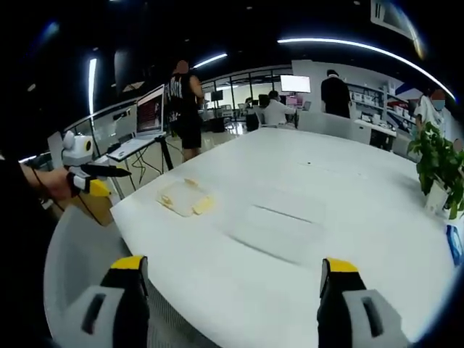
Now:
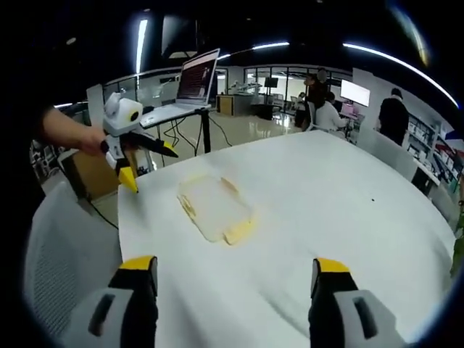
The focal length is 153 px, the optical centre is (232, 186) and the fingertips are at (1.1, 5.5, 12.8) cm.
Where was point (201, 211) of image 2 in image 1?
[175, 202]
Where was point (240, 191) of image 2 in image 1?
[200, 184]
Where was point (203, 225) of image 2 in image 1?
[178, 208]
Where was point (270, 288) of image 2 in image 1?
[232, 232]
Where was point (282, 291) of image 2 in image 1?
[241, 231]
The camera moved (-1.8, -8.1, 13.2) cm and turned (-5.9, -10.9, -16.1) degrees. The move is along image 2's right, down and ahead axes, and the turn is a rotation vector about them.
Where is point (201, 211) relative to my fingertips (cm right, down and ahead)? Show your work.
Match in image 1: (175, 202)
Lens distortion: small
Without the rotation = (175, 202) rotated by (5.9, 10.9, 16.1) degrees = (206, 174)
Parallax in y = 174 − 211 = -37 px
Pixels from centre = 174 − 186 = -12 px
Depth = (focal length × move down − pixels from centre × move ahead) ÷ parallax = (153 × (-8.1) − (-12) × 13.2) ÷ (-37) = (-1239.3 − (-158.4)) ÷ (-37) = -1080.9 ÷ (-37) = 29.2 cm
Right of the camera ≈ -6.2 cm
Down from the camera ≈ 4.9 cm
Offset = (right, down, depth) − fingertips = (-6.2, 4.9, 29.2) − (1.1, 5.5, 12.8) = (-7.3, -0.6, 16.4) cm
Between the fingers? no
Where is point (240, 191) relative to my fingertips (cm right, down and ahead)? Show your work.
Match in image 1: (200, 184)
Lens distortion: small
Without the rotation = (200, 184) rotated by (5.9, 10.9, 16.1) degrees = (233, 164)
Parallax in y = 164 − 191 = -27 px
Pixels from centre = 164 − 186 = -22 px
Depth = (focal length × move down − pixels from centre × move ahead) ÷ parallax = (153 × (-8.1) − (-22) × 13.2) ÷ (-27) = (-1239.3 − (-290.4)) ÷ (-27) = -948.9 ÷ (-27) = 35.1 cm
Right of the camera = (x − centre x) × depth ÷ focal length = (240 − 232) × 35.1 ÷ 153 = 1.8 cm
Down from the camera = (y − centre y) × depth ÷ focal length = (191 − 186) × 35.1 ÷ 153 = 1.1 cm
Offset = (right, down, depth) − fingertips = (1.8, 1.1, 35.1) − (1.1, 5.5, 12.8) = (0.7, -4.4, 22.3) cm
Between the fingers? no
